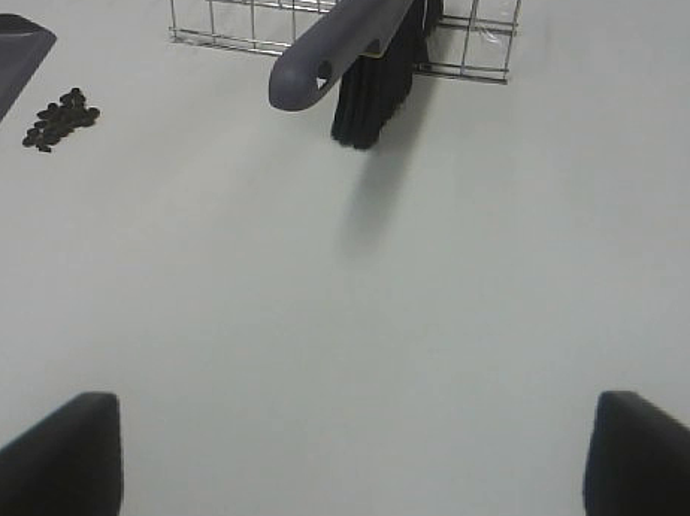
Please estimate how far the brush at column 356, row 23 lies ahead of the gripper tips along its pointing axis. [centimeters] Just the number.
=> 38.0
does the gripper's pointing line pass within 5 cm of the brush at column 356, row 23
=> Yep
